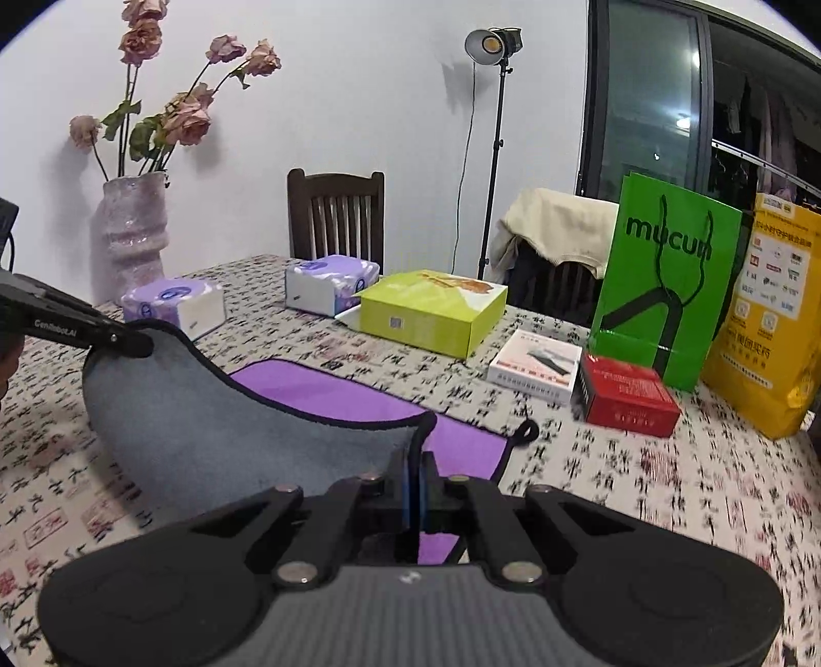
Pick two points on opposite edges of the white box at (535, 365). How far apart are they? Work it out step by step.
True span: about 9.7 cm
Edge pixels: (497, 354), (576, 377)
Span in the image = sqrt((576 - 497)^2 + (377 - 354)^2) = 82 px
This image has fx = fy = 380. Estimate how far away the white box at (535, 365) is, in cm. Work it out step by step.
Depth = focal length * true span / span in the image = 380 * 9.7 / 82 = 45.0 cm
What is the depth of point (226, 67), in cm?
60.1
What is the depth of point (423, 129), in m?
1.41
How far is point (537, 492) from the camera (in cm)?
8.4
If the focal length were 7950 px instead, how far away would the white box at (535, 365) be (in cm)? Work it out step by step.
Depth = focal length * true span / span in the image = 7950 * 9.7 / 82 = 940.4 cm
